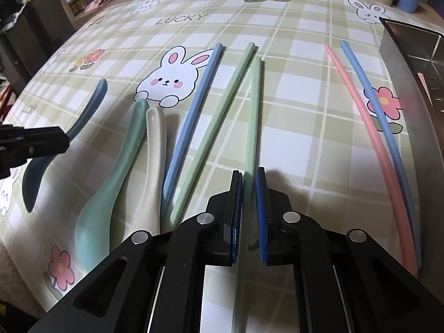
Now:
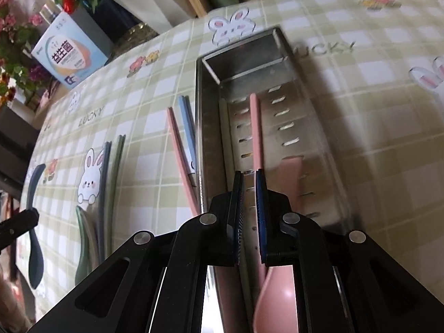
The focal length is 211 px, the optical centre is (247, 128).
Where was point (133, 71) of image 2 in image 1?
[254, 0]
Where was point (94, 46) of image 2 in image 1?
out of view
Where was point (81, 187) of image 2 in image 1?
[148, 84]
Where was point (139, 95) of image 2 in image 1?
[273, 20]
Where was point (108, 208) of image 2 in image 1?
[209, 119]
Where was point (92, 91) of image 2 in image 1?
[181, 0]
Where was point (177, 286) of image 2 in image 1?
on the gripper
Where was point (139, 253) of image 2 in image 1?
on the gripper
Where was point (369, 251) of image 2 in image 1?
on the gripper
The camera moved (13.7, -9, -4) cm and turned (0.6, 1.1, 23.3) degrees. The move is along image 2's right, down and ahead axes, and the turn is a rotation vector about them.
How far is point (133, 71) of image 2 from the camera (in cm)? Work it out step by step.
Match in image 1: (254, 0)
Lens distortion: too large to triangulate
Depth by eye: about 34.7 cm
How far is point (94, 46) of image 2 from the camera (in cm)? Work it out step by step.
Match in image 1: out of view, so can't triangulate
Depth by eye: about 46.3 cm
